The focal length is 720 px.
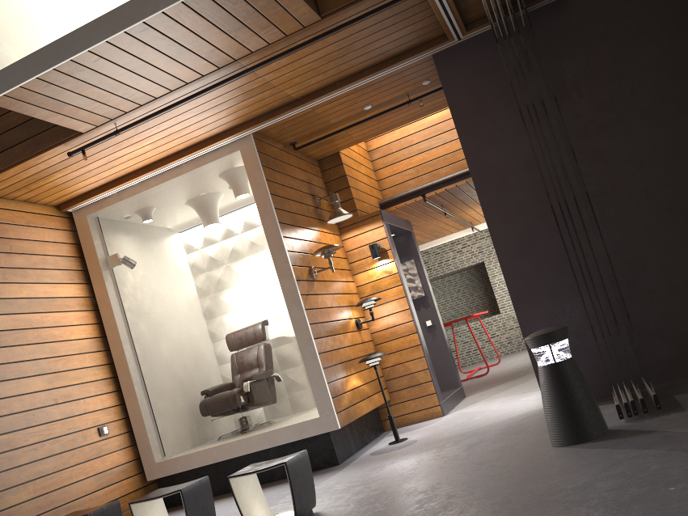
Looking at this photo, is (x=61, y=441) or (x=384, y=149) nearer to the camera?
(x=61, y=441)

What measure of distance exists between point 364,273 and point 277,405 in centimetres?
179

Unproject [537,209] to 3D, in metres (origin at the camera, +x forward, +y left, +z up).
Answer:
(5.73, -1.53, 0.38)

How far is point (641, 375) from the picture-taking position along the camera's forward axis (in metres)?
5.17

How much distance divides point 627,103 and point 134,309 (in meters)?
4.83

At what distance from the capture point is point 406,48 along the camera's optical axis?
18.9 ft

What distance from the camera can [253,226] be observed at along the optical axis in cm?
821

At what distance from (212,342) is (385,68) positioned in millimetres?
3974

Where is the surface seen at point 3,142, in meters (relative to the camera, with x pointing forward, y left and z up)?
(5.67, 2.67, 0.90)

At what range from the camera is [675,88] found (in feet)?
17.9

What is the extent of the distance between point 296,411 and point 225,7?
15.8 feet

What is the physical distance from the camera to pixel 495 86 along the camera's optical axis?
588 cm

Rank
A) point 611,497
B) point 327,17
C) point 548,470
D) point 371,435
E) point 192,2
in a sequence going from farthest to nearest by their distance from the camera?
point 371,435 > point 327,17 > point 192,2 > point 548,470 > point 611,497

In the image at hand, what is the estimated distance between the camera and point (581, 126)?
18.5 feet

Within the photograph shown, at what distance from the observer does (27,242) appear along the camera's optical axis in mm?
6297

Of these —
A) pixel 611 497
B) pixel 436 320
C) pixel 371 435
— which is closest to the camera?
pixel 611 497

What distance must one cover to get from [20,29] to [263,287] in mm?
3915

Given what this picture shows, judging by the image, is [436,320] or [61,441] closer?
[61,441]

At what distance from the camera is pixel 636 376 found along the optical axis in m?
5.44

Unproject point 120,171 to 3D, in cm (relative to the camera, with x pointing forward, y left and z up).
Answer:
(645, 200, 77)

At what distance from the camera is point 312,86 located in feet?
19.5

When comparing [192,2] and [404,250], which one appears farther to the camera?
[404,250]

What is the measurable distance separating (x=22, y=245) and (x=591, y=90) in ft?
16.0
